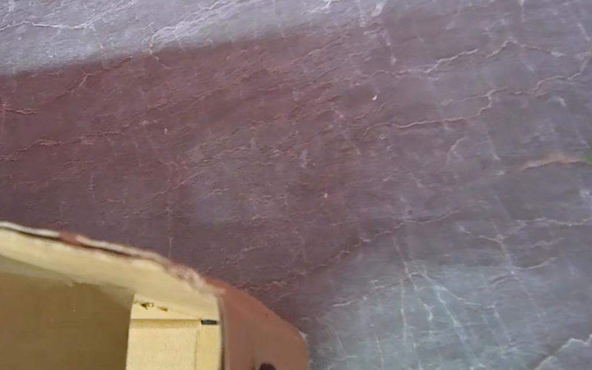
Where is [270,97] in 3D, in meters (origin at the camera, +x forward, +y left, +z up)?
(0.246, 0.018, 0.052)

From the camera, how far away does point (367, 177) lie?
0.226 meters

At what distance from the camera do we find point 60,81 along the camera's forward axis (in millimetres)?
269

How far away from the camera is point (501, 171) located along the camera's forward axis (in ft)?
0.722

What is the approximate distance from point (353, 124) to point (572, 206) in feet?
0.364

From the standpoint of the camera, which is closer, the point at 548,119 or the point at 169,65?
the point at 548,119

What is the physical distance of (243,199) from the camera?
229 mm

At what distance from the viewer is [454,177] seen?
22.2cm

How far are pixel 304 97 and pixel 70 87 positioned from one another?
0.569 feet

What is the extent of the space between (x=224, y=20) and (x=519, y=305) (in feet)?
0.756

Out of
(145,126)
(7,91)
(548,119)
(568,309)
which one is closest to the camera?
(568,309)

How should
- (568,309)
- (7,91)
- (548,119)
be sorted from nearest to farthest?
(568,309), (548,119), (7,91)

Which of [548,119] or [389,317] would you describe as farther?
[548,119]

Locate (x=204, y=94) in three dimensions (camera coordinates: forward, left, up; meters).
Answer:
(0.253, 0.062, 0.056)

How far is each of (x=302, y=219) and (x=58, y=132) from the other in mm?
183

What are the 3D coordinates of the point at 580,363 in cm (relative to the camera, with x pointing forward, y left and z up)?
(19.4, -12.1, -7.2)

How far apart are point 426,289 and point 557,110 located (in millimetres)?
113

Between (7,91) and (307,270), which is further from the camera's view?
(7,91)

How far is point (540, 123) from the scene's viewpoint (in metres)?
0.225

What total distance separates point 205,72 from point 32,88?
13.9cm

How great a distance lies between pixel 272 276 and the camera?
21.5 cm

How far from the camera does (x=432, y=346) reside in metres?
0.200

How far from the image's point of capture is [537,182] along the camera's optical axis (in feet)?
0.711
